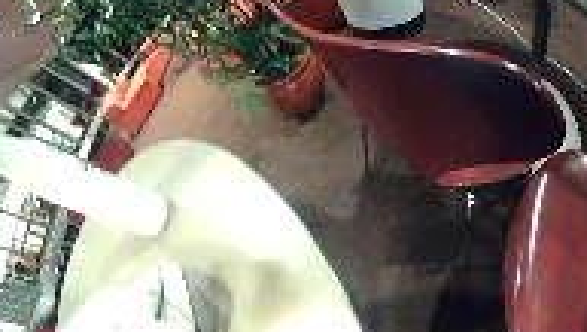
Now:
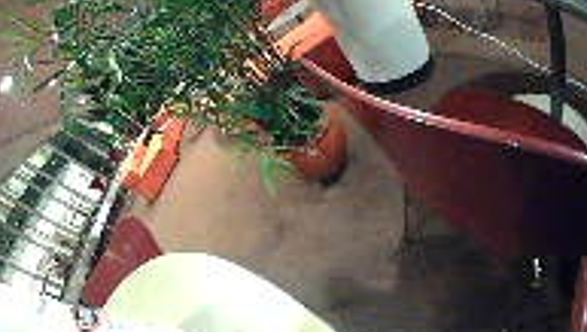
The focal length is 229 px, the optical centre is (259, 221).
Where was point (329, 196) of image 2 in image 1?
[304, 131]
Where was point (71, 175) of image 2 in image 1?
[51, 113]
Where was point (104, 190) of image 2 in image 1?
[86, 126]
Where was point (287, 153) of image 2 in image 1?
[266, 87]
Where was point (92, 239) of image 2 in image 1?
hidden
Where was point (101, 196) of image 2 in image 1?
[83, 132]
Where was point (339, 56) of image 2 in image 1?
[330, 1]
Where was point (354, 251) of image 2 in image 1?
[320, 182]
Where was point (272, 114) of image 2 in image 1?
[252, 47]
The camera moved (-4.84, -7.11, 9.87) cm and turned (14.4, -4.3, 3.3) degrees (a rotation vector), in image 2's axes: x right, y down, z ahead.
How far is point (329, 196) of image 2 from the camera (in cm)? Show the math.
Match in image 1: (304, 131)
Lens distortion: small
Without the rotation = (304, 131) rotated by (-14.4, 4.3, -3.3) degrees = (315, 189)
Shift in x = 315 − 329 = -14 px
Pixels from centre = 315 − 259 = 56 px
Depth = (focal length × move right − pixels from centre × move ahead) ÷ shift = (229 × (-4.84) − 56 × 9.87) ÷ (-14) = (-1108.36 − 552.72) ÷ (-14) = -1661.08 ÷ (-14) = 118.6 cm
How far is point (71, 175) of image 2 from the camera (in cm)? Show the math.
Match in image 1: (51, 113)
Lens distortion: too large to triangulate
Estimated depth ≈ 466.8 cm
